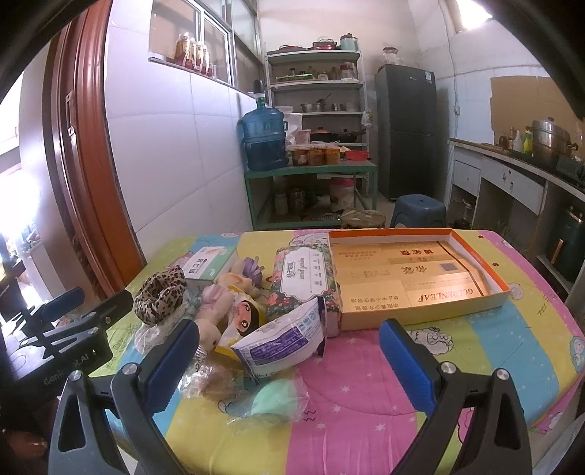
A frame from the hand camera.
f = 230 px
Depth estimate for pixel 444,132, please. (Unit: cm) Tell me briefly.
From the viewpoint of this photo, pixel 444,132 is 171.5 cm away.
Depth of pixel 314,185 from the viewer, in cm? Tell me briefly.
Along the camera's viewing axis, pixel 314,185 is 211.3 cm out.
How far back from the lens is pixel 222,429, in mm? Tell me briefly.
The distance from the camera to pixel 222,429 is 173 mm.
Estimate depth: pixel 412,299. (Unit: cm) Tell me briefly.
Along the camera's viewing axis, pixel 412,299 is 29.9 cm out.
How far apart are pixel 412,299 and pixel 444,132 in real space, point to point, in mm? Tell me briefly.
Taking depth into account, pixel 412,299 and pixel 444,132 are 2469 mm apart.
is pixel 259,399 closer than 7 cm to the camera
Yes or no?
No.
